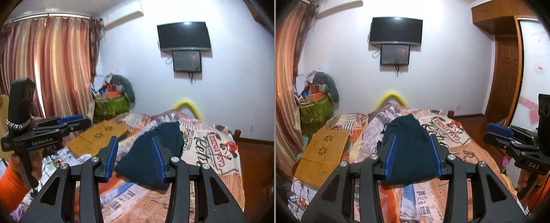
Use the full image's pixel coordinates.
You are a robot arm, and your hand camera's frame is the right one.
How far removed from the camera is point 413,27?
1.127 meters

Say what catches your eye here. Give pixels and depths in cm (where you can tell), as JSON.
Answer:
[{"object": "dark navy pants", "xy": [411, 164], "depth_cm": 34.2}, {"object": "wooden lap board", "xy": [324, 151]}, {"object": "wardrobe", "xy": [505, 85]}, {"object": "green basket", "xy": [315, 108]}, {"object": "newspaper-print bedspread", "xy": [461, 134], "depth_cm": 64.4}]

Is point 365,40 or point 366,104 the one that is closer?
point 365,40

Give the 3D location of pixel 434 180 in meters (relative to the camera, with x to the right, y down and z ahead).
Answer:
(0.080, 0.261, 0.327)

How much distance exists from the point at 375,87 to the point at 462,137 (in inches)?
50.92

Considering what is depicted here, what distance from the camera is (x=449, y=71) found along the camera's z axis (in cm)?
159.5

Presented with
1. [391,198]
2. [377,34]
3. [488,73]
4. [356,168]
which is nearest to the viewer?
[356,168]

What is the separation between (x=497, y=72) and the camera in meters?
1.632

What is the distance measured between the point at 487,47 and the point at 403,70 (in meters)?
1.920

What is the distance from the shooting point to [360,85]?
1362 mm

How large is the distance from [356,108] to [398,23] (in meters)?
1.386

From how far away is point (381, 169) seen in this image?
0.220 feet

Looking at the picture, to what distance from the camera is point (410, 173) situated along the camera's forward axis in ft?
1.074

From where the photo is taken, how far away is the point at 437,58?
4.805 feet

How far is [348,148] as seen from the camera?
62.3 cm

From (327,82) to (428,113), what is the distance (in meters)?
1.388

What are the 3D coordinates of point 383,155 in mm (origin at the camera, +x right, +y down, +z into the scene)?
(-23, 36, 77)

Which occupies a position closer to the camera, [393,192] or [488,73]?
[393,192]
